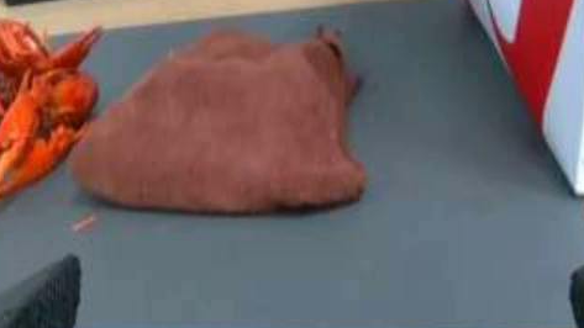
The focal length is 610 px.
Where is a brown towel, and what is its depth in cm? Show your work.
Pixel: (231, 128)
Opposite edges: (93, 122), (345, 122)
Span in the image = 345 - 93 = 252 px
Physical span ~ 14.6 cm
Distance from the camera = focal length * physical span / span in the image = 610 * 14.6 / 252 = 35.3 cm
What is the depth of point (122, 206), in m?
0.336
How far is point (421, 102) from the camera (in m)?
0.389
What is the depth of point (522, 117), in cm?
35.4
